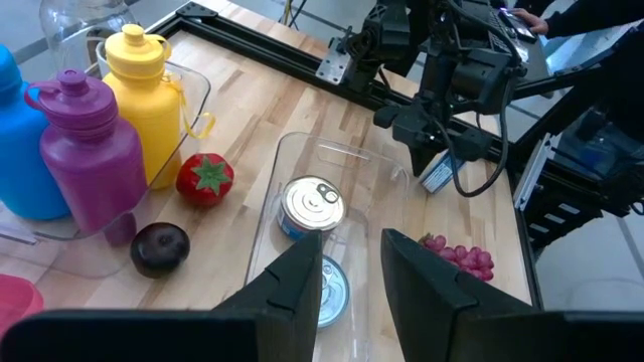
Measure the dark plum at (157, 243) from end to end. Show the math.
Physical size ~ 5.4 cm
Endpoints: (148, 225), (171, 272)
Size in the image = sqrt((171 - 148)**2 + (272 - 225)**2) = 52 px
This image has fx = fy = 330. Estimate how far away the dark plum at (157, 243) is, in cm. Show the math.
Depth = focal length * physical size / size in the image = 330 * 5.4 / 52 = 34.3 cm
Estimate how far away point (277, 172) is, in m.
0.49
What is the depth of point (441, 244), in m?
0.45
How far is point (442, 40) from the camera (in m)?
0.45
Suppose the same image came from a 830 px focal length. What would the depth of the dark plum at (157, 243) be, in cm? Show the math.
Depth = focal length * physical size / size in the image = 830 * 5.4 / 52 = 86.2 cm
